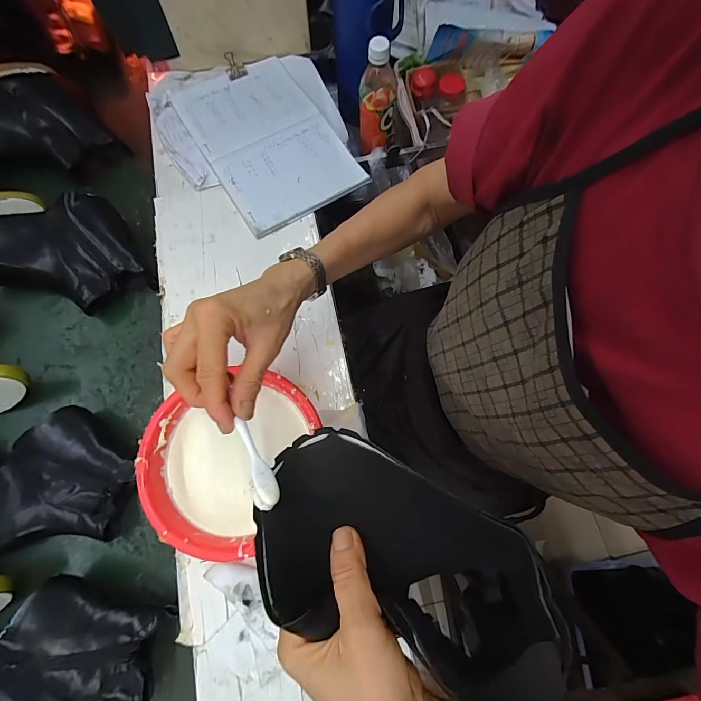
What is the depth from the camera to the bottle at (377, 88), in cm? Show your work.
Opposite edges: (378, 35), (378, 148)
True size across the line of sight ≈ 18.8 cm
Apparent size = 148 - 35 = 113 px
Focal length ≈ 350 px
Distance from the camera = focal length * true size / apparent size = 350 * 18.8 / 113 = 58.2 cm
